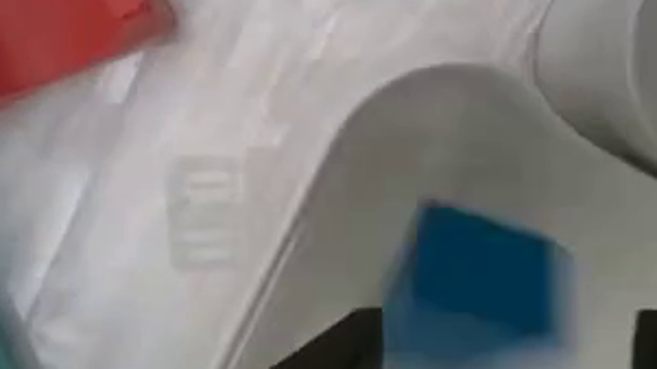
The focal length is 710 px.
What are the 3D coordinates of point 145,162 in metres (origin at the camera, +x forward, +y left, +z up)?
(0.193, 0.047, 0.005)

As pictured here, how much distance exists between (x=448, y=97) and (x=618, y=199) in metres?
0.057

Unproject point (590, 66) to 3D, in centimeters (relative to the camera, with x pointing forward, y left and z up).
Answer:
(13.1, -5.0, 2.3)

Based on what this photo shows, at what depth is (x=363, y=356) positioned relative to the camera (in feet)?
0.287

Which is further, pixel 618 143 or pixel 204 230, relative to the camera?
pixel 204 230

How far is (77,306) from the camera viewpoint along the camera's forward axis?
0.646ft

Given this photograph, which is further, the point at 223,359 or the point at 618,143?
the point at 223,359

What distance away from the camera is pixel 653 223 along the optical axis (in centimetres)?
19.3

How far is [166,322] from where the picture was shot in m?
0.197

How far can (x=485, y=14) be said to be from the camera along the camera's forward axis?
189mm

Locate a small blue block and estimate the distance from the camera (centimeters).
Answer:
(474, 282), 16.4 centimeters

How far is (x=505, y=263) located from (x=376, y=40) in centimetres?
6.8

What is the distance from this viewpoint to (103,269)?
0.196 metres

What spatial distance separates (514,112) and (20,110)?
0.128 m

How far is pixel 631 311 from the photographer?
19.6cm

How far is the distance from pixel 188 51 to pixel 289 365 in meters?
0.123

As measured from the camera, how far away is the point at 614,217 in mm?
194
